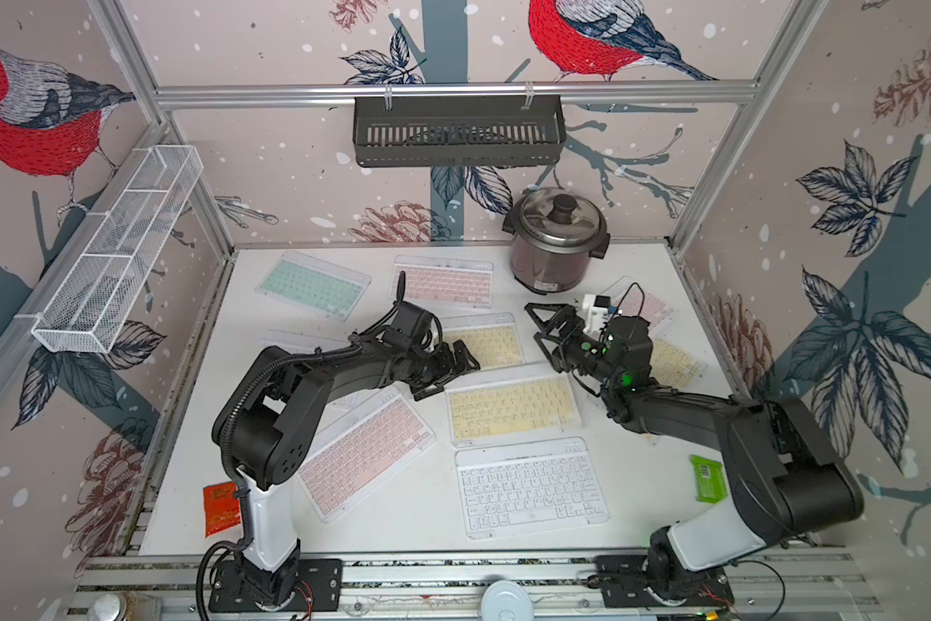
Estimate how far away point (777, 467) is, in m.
0.463
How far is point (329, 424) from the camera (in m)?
0.920
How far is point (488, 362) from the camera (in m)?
1.003
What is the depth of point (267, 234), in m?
1.254
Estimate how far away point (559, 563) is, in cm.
78.1
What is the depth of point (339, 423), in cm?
92.3
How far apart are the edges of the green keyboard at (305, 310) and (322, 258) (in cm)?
15.2
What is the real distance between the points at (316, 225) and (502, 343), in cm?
57.3
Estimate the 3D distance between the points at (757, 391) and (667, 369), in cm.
19.2
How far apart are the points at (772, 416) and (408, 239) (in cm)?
90.5
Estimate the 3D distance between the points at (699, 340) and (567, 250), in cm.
36.2
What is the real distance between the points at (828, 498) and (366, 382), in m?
0.525
